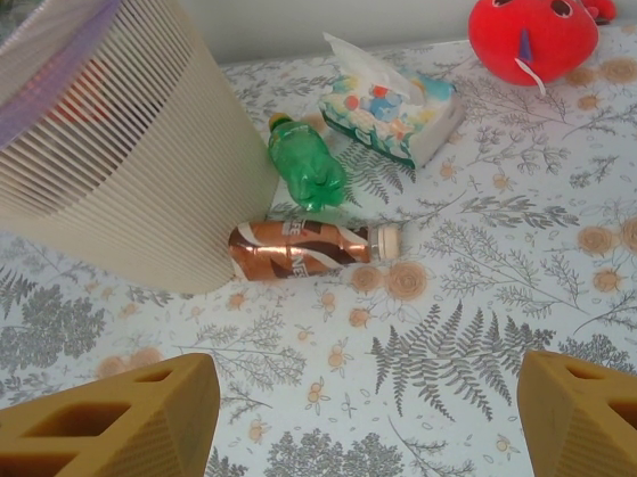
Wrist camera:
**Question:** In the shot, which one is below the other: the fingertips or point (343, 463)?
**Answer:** Point (343, 463).

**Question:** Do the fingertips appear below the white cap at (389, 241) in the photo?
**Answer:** Yes.

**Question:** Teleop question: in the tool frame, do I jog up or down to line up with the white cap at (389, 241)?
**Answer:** Down.

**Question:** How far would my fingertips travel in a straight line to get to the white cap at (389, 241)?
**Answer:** 33.5 cm.

